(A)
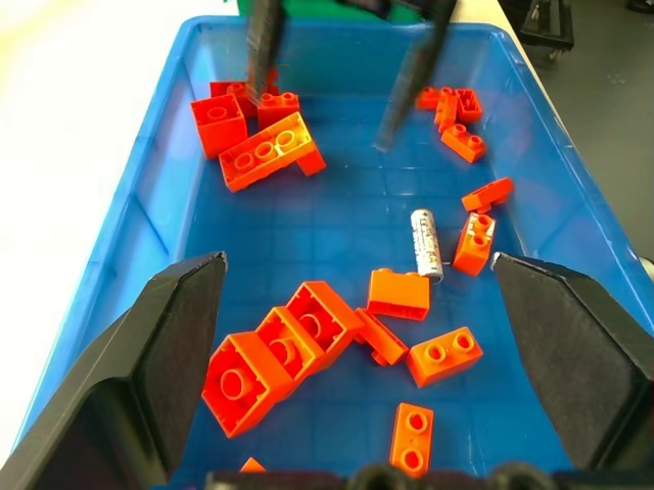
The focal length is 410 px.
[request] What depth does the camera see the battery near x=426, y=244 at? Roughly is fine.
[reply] 22 cm
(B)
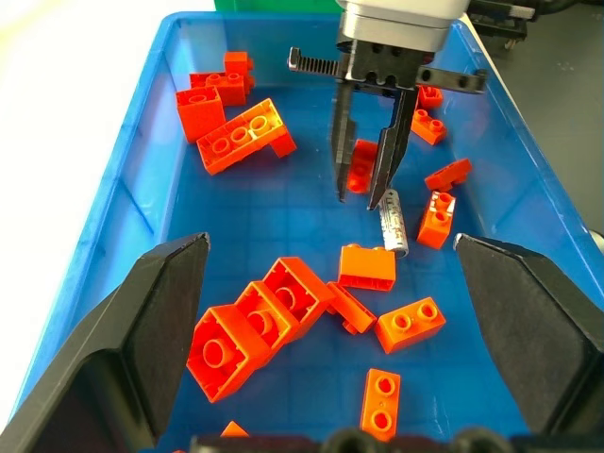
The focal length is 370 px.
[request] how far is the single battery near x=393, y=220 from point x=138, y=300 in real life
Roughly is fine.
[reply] 18 cm
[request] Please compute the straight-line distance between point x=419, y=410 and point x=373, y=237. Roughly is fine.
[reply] 10 cm
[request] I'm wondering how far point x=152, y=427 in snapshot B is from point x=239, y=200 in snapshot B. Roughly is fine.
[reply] 18 cm
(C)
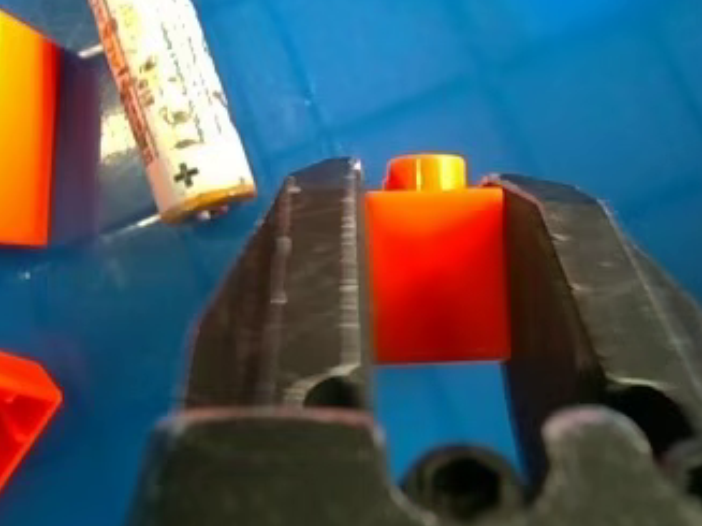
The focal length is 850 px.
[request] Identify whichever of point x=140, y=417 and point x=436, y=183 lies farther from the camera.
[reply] Point x=140, y=417
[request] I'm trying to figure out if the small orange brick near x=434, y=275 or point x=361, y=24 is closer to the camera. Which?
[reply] The small orange brick near x=434, y=275
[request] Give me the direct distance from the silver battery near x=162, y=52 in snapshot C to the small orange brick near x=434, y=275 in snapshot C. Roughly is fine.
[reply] 5 cm
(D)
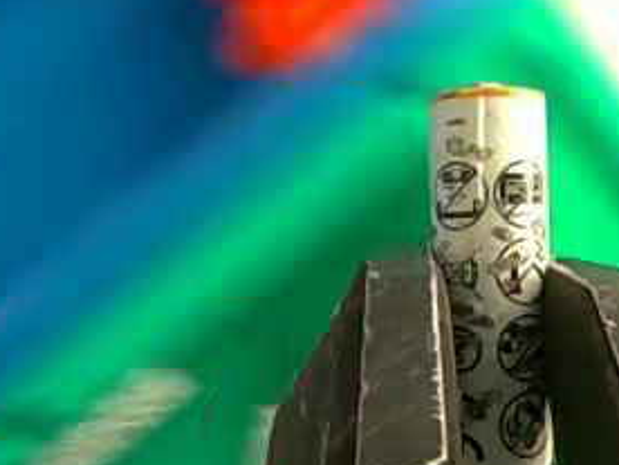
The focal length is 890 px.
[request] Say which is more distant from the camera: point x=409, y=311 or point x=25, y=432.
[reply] Point x=25, y=432
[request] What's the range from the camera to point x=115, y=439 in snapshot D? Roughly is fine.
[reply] 19 cm
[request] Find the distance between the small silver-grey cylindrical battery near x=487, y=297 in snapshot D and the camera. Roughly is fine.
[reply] 10 cm
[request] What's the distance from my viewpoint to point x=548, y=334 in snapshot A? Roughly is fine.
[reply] 8 cm
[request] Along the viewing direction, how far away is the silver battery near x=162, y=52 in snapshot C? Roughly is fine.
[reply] 11 cm
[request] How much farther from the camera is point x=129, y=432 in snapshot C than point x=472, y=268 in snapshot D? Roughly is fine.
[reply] 2 cm
